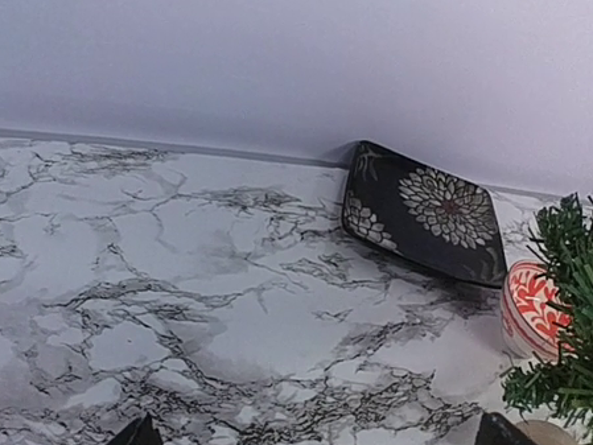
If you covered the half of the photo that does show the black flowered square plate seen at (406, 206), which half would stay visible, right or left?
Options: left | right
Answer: left
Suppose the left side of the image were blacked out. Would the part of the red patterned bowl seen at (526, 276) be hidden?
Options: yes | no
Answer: no
